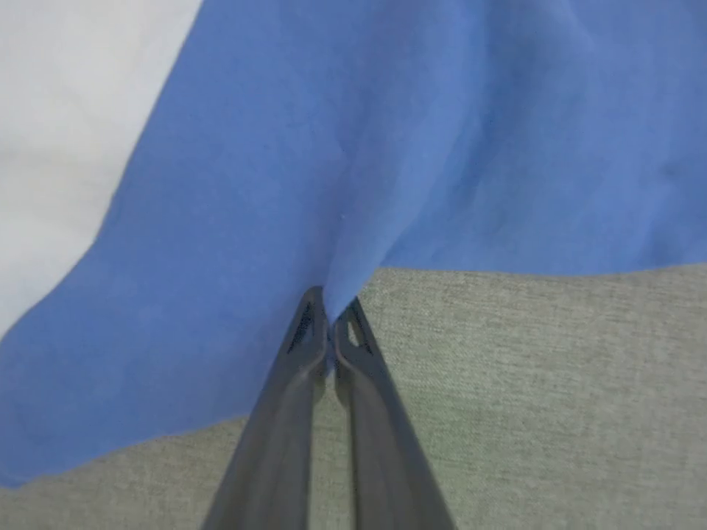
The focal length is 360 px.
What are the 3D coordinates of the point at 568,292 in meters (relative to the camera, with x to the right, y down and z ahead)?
(0.068, 0.009, 0.122)

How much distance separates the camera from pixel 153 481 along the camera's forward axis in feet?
0.394

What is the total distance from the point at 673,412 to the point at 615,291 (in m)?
0.044

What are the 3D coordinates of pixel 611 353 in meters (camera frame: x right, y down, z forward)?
(0.082, 0.028, 0.124)

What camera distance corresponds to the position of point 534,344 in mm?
122

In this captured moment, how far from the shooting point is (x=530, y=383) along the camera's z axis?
0.121 metres

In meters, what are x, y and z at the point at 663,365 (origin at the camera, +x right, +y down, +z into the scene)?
(0.099, 0.032, 0.124)

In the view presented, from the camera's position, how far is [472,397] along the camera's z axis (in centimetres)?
11.8

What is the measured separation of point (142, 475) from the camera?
0.396 feet

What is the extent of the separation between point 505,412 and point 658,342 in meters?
0.055

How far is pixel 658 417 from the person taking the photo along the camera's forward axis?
123 millimetres

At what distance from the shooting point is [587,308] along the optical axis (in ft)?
0.404

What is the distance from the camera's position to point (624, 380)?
0.123 meters

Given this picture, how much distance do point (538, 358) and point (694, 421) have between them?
5.6 cm

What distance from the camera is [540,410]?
12.1cm
